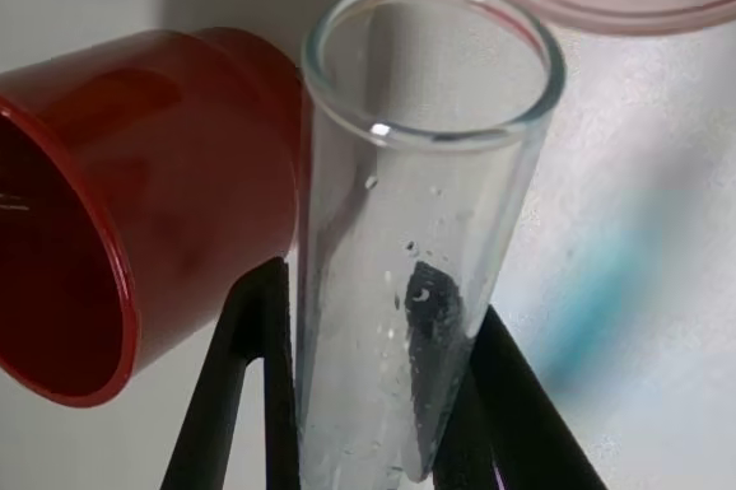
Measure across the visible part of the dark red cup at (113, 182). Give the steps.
Actual size ≈ 7.6 cm
Edge pixels: (79, 51), (158, 357)
Size in pixels = √((158 − 79)² + (357 − 51)²) = 316 px
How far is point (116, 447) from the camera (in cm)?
39.4
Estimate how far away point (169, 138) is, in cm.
18.7
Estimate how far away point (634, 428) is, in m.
0.220
